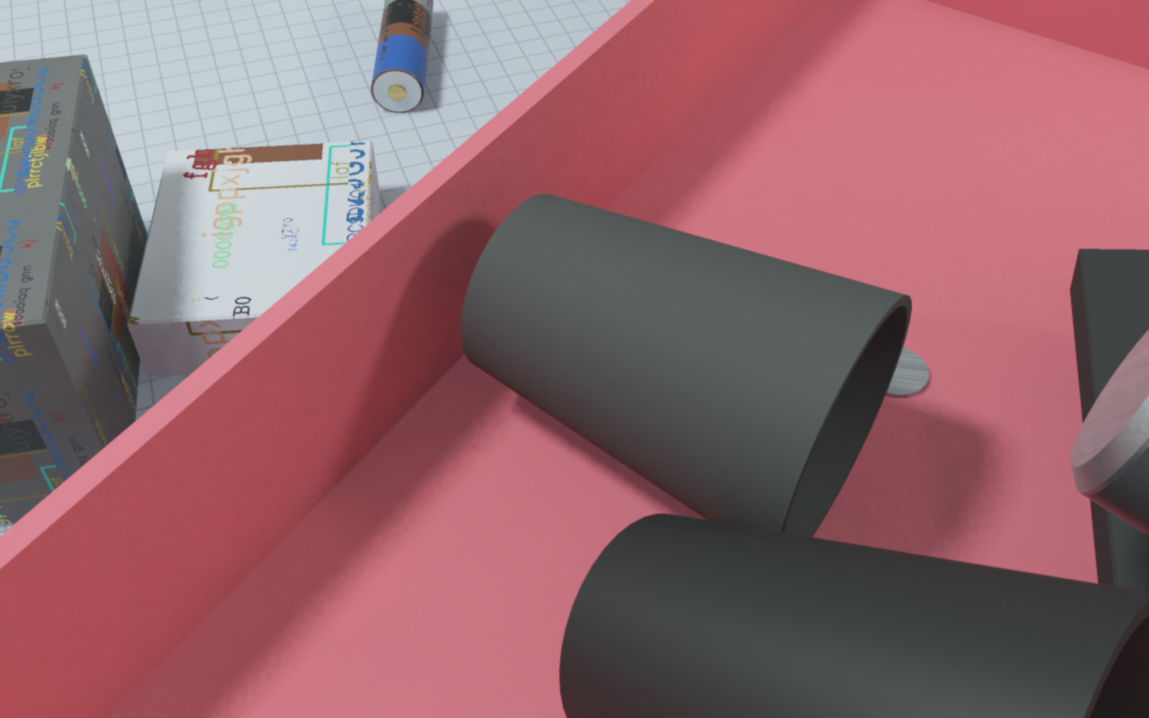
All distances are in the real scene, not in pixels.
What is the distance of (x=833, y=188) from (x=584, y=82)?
0.116m

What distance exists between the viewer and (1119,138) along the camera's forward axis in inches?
18.50

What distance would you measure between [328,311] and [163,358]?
9.5 cm

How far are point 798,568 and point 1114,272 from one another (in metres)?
0.178

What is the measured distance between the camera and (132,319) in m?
0.368

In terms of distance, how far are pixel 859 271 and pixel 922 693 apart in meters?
0.229

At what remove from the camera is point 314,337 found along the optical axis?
1.023 ft

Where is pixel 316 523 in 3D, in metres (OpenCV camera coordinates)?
(-0.074, 0.047, 0.344)

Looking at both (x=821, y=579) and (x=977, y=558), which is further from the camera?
(x=977, y=558)

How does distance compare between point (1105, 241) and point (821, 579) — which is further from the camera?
point (1105, 241)

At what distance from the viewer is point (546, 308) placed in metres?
0.318

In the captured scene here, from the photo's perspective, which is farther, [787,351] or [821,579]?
[787,351]

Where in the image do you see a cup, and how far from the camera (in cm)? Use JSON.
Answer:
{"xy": [688, 356], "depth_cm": 29.7}

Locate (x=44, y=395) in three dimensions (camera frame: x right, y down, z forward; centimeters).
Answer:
(-13.8, 0.9, 31.2)

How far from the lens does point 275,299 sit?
0.374 m

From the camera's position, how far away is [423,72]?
1.575 feet

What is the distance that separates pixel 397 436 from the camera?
0.366 metres

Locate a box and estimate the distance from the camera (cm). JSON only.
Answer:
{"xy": [241, 240], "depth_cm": 39.3}

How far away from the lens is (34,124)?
1.142ft
